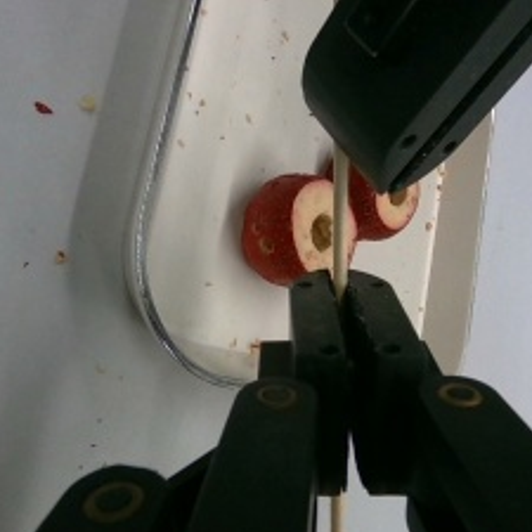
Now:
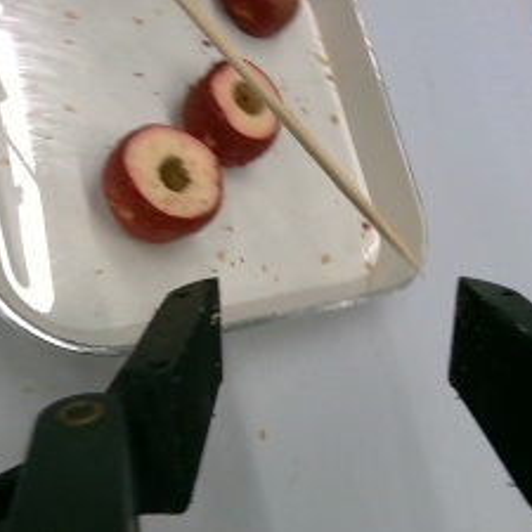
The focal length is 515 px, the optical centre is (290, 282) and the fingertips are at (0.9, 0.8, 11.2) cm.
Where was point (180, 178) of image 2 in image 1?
[319, 236]
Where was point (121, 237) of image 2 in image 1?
[242, 264]
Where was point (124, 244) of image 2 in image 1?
[242, 271]
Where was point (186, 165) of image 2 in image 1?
[332, 227]
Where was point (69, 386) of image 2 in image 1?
[135, 379]
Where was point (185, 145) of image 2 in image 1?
[340, 210]
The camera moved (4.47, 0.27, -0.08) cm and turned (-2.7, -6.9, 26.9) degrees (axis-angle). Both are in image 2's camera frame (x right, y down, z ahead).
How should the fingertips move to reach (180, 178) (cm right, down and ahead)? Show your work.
Match in image 1: (319, 236)
Lens distortion: small
Without the rotation = (319, 236) rotated by (2.7, 6.9, -26.9) degrees = (350, 189)
Disparity in x = 350 - 180 = 170 px
Pixels from centre = 350 - 290 = 60 px
Depth = (focal length · move right - pixels from centre · move ahead) / disparity = (515 · 4.47 - 60 · (-0.08)) / 170 = (2302.05 - (-4.8)) / 170 = 2306.85 / 170 = 13.6 cm
Right of the camera = (x - centre x) · depth / focal length = (180 - 290) · 13.6 / 515 = -2.9 cm
Down from the camera = (y - centre y) · depth / focal length = (178 - 282) · 13.6 / 515 = -2.7 cm
From the fingertips = (right, down, depth) - fingertips = (-2.9, -2.7, 13.6) - (0.9, 0.8, 11.2) = (-3.8, -3.5, 2.4) cm
Would the fingertips close on that exact spot? no
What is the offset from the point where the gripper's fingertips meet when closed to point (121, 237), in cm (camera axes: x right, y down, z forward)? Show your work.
Match in image 1: (242, 264)
Lens distortion: small
Without the rotation = (242, 264) rotated by (2.7, 6.9, -26.9) degrees = (293, 250)
Disparity in x = 293 - 121 = 172 px
Pixels from centre = 293 - 290 = 3 px
Depth = (focal length · move right - pixels from centre · move ahead) / disparity = (515 · 4.47 - 3 · (-0.08)) / 172 = (2302.05 - (-0.24)) / 172 = 2302.29 / 172 = 13.4 cm
Right of the camera = (x - centre x) · depth / focal length = (121 - 290) · 13.4 / 515 = -4.4 cm
Down from the camera = (y - centre y) · depth / focal length = (237 - 282) · 13.4 / 515 = -1.2 cm
From the fingertips = (right, down, depth) - fingertips = (-4.4, -1.2, 13.4) - (0.9, 0.8, 11.2) = (-5.3, -2.0, 2.2) cm
Would the fingertips close on that exact spot? no
